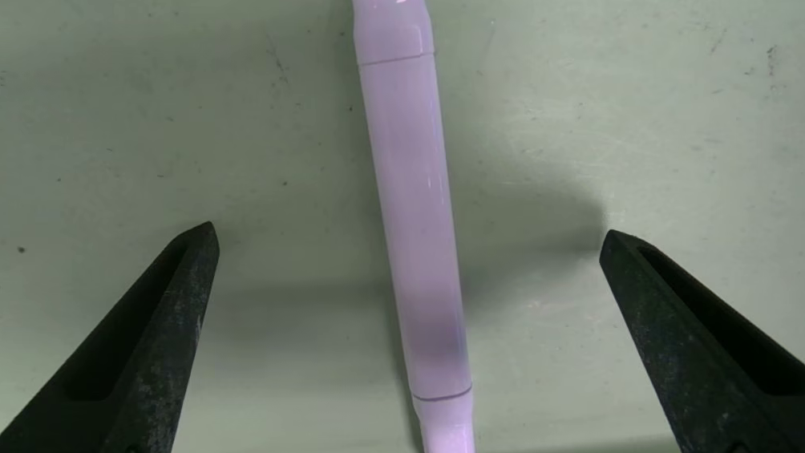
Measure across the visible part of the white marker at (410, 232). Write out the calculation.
Real size ≈ 1.5 cm
Edge pixels: (386, 235), (453, 227)
Apparent size = √((453 - 386)² + (235 - 227)²) = 67 px
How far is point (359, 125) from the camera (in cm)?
11.9
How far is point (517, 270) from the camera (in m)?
0.134
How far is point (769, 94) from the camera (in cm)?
12.1
